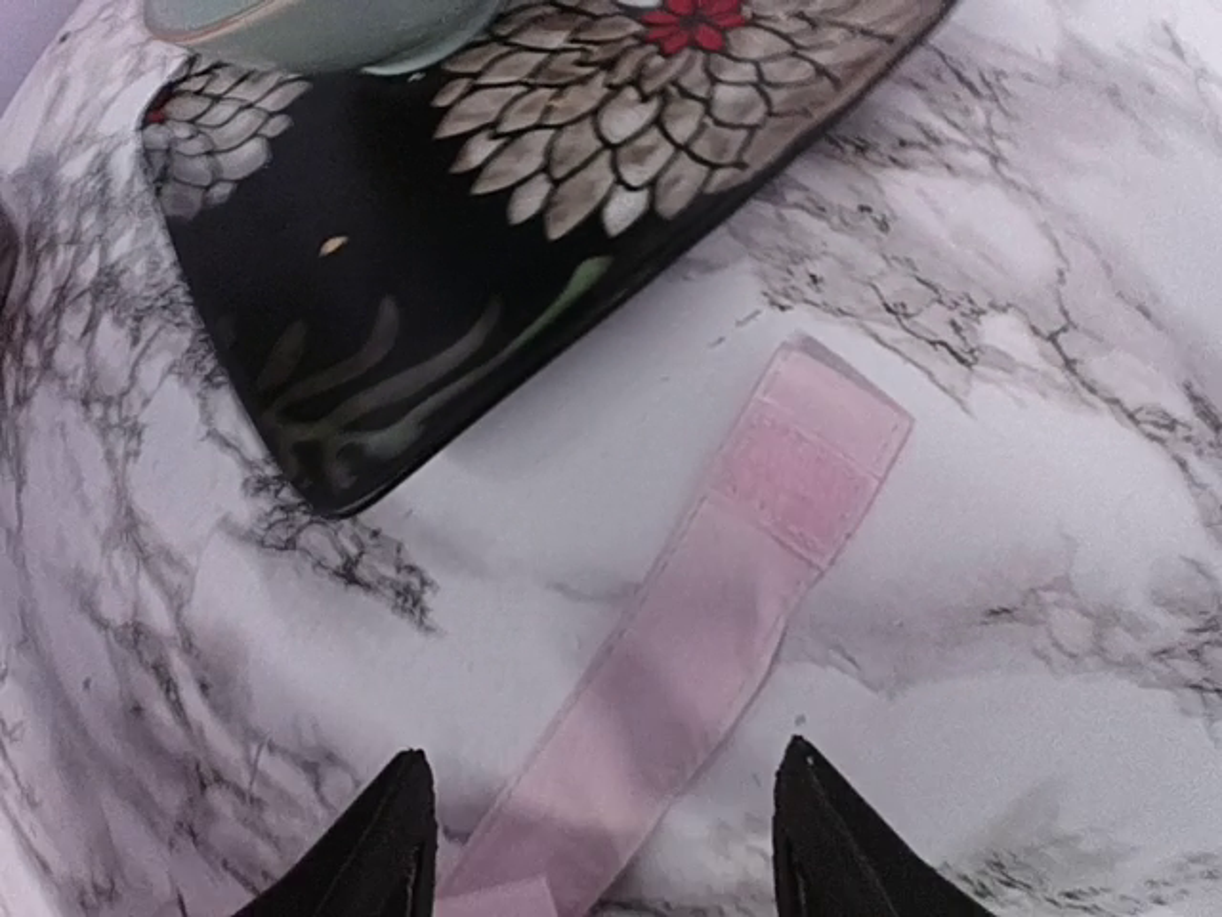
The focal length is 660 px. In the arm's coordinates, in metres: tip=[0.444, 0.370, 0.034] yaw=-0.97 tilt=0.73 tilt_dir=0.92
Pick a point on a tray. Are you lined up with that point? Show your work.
Tray: at (421, 251)
Where the gripper would land if it went straight down: (640, 750)
Offset right in the image: about -0.047 m
Offset up in the image: about 0.108 m
Image right, in the arm's axes = (cos(yaw), sin(yaw)) = (cos(-0.97), sin(-0.97)) = (0.565, -0.825)
Image up, in the arm's axes = (-sin(yaw), cos(yaw)) = (0.825, 0.565)
Move = offset right * image right + offset up * image up = -0.047 * (0.565, -0.825) + 0.108 * (0.825, 0.565) = (0.063, 0.100) m
Goal = tip + move = (0.444, 0.370) + (0.063, 0.100) = (0.507, 0.470) m
Distance to move = sqrt(0.063^2 + 0.100^2) = 0.118 m
Lined up (within 0.02 m)? 0.118 >= 0.02, so no
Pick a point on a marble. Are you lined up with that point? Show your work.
Marble: at (991, 346)
Where the gripper would land if it went straight down: (640, 750)
Offset right in the image: about 0.077 m
Offset up in the image: about 0.077 m
Image right, in the arm's axes = (cos(yaw), sin(yaw)) = (cos(-0.97), sin(-0.97)) = (0.565, -0.825)
Image up, in the arm's axes = (-sin(yaw), cos(yaw)) = (0.825, 0.565)
Move = offset right * image right + offset up * image up = 0.077 * (0.565, -0.825) + 0.077 * (0.825, 0.565) = (0.107, -0.020) m
Goal = tip + move = (0.444, 0.370) + (0.107, -0.020) = (0.551, 0.350) m
Distance to move = sqrt(0.107^2 + (-0.020)^2) = 0.109 m
Lined up (within 0.02 m)? 0.109 >= 0.02, so no
